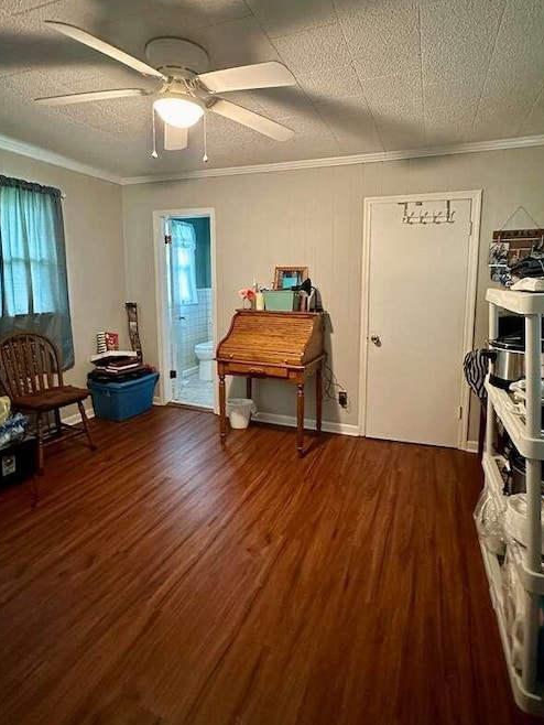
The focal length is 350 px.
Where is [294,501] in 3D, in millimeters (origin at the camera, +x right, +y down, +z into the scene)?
(155, 850, 2335)

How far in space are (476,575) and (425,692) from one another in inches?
25.1

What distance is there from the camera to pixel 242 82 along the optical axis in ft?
4.31

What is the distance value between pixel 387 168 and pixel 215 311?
6.87ft

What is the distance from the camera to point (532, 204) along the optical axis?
7.71 feet

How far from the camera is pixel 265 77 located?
1258 millimetres

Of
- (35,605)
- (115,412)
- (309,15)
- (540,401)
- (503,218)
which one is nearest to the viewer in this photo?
(540,401)

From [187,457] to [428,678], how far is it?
2.03 m

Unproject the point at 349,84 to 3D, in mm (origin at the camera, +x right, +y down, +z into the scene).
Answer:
(409, -1468, 1650)

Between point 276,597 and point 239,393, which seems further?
point 239,393

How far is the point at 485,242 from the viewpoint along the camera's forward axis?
8.29 ft

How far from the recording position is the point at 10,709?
1.33 metres

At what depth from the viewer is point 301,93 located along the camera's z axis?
5.77ft

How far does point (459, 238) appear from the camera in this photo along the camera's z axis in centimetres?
257

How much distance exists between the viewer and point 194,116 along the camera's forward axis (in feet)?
5.00

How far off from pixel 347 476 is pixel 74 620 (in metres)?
1.68

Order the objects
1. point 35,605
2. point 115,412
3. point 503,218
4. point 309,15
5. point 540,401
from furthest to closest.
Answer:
point 115,412
point 503,218
point 35,605
point 309,15
point 540,401

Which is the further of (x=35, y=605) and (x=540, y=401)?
(x=35, y=605)

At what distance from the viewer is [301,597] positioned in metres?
1.67

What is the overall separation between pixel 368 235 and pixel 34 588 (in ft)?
9.79

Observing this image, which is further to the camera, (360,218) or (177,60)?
(360,218)

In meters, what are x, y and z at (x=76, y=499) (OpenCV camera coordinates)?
(-1.21, 0.83, 2.42)

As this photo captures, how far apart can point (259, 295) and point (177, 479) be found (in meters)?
1.62
